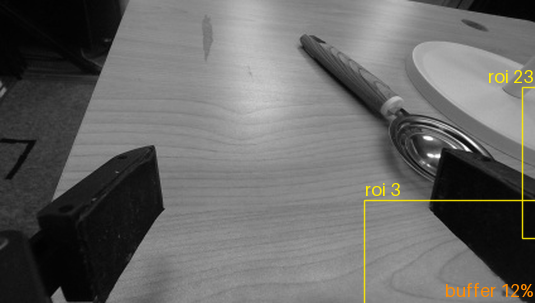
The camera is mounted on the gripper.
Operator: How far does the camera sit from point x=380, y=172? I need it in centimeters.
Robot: That's 17.2 centimetres.
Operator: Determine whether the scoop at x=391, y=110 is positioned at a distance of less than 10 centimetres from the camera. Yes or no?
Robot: No.
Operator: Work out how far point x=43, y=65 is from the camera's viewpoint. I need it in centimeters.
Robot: Roughly 120.3 centimetres.
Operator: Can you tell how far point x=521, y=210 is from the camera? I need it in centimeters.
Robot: I'd say 6.4 centimetres.
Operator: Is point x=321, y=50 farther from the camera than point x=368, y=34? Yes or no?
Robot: No.
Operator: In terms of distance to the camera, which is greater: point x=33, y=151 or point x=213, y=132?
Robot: Point x=33, y=151, it's more distant.
